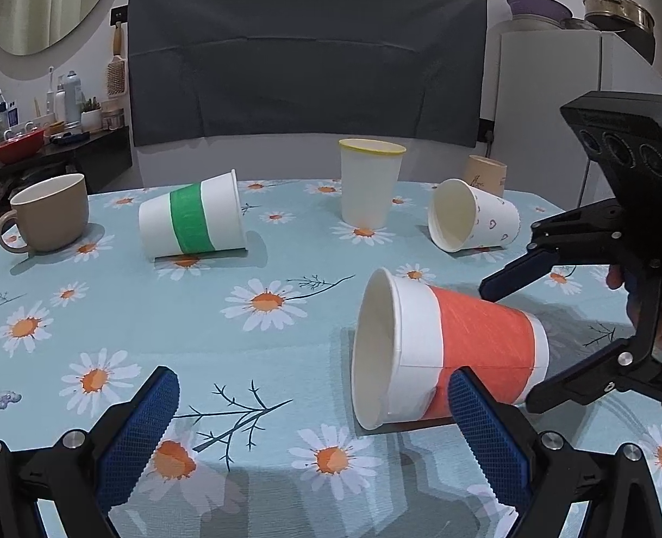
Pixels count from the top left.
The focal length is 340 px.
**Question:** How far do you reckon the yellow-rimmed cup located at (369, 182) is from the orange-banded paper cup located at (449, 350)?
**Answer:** Just about 9.5in.

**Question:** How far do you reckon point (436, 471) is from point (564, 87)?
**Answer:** Just about 40.3in.

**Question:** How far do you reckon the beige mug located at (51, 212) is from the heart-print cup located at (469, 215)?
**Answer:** Just about 16.5in.

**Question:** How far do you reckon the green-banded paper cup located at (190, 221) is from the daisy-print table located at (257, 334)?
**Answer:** Just about 4.5in.

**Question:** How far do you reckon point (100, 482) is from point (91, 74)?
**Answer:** Just about 44.7in.

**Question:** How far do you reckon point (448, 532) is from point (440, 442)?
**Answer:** Just about 2.0in.

